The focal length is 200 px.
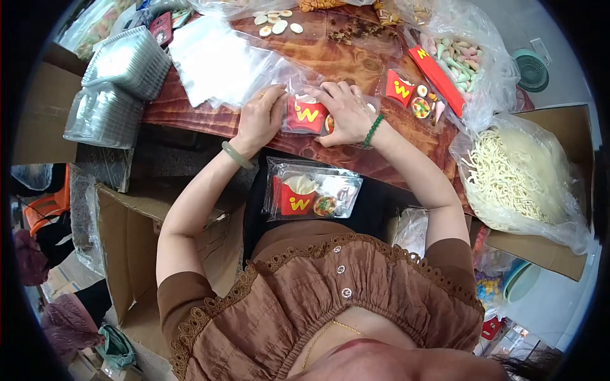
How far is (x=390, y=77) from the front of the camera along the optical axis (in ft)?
1.20

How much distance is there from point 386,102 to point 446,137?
21.1cm

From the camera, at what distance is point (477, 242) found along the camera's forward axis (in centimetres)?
94.7

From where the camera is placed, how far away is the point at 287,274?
0.22 metres

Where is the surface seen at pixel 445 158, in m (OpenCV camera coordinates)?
(0.372, -0.100, 0.432)

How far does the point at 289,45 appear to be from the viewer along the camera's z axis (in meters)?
0.35

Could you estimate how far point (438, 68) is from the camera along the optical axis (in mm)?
364

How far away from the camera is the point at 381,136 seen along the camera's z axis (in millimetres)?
302

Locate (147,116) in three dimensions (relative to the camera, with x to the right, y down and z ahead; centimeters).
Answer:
(-40.7, -19.6, 33.0)

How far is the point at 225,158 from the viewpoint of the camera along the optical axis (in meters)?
0.29

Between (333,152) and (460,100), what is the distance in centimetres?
42.5

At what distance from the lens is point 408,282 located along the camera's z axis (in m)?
0.18

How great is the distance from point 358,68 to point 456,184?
0.41 m

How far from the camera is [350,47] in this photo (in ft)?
1.21

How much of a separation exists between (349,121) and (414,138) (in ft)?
0.69

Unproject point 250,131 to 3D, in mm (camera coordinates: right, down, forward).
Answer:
(-93, -99, 287)

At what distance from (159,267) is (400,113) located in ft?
1.87
